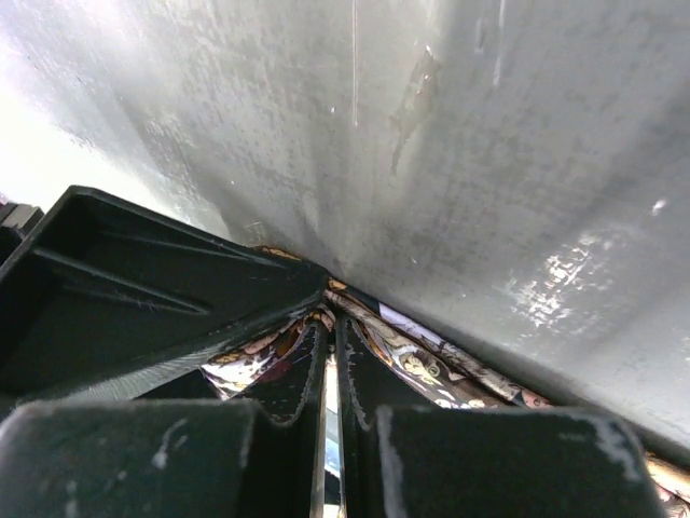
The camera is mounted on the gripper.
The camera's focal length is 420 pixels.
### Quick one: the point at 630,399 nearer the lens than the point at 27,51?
Yes.

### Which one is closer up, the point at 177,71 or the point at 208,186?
The point at 177,71.

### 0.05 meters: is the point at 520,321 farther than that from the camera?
Yes.

